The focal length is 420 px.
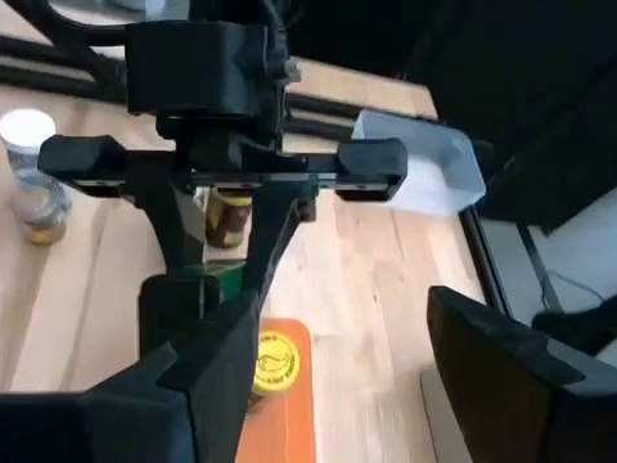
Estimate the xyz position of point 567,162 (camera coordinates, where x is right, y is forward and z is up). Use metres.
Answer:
(0.985, 1.591, 0.262)

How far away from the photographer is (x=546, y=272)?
189.5 centimetres

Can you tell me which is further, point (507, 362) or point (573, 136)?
point (573, 136)

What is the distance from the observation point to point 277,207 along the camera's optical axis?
0.648 ft

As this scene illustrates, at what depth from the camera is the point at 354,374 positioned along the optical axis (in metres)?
0.456

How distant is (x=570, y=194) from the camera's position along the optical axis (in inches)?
69.82

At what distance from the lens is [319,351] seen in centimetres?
45.8

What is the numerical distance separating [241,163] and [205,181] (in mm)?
23

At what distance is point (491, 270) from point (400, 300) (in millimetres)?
151

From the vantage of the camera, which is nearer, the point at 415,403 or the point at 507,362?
the point at 507,362

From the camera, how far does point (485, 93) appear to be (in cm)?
132.7

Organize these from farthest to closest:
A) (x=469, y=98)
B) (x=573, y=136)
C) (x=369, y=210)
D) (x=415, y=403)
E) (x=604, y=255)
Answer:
(x=604, y=255) > (x=573, y=136) > (x=469, y=98) > (x=369, y=210) > (x=415, y=403)

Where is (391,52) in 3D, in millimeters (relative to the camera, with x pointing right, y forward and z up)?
(256, 1294, 555)

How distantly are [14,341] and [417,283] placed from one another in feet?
1.465

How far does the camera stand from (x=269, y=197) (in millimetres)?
198

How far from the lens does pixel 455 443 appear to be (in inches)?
15.88

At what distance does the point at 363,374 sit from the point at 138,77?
1.285ft

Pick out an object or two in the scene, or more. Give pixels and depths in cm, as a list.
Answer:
- yellow-lidded jar [271, 363]: 32.2 cm
